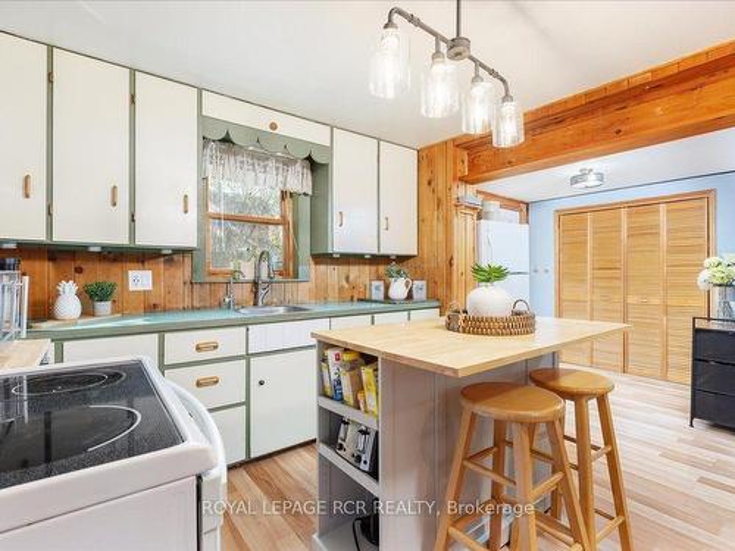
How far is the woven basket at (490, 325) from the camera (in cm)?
151.3
